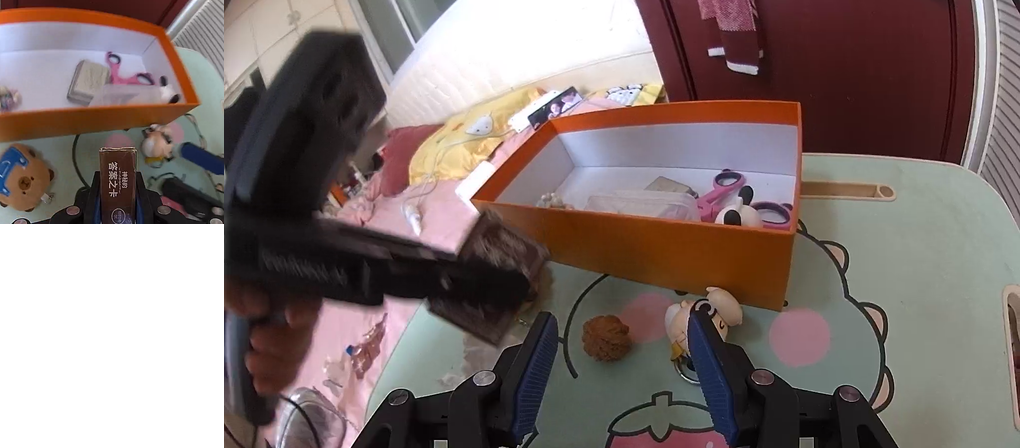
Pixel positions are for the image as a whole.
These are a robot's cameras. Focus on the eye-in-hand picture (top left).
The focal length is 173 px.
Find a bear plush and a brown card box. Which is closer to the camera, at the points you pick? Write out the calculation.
Bear plush: at (20, 179), depth ≈ 11.9 cm
Brown card box: at (118, 193), depth ≈ 8.3 cm
Comparison: 8.3 < 11.9
Answer: brown card box
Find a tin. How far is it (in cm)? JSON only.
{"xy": [88, 82], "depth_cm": 18.3}
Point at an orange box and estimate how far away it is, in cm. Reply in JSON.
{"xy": [72, 125], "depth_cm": 14.8}
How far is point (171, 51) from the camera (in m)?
0.201
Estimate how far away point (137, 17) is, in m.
0.675
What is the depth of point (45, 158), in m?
0.160
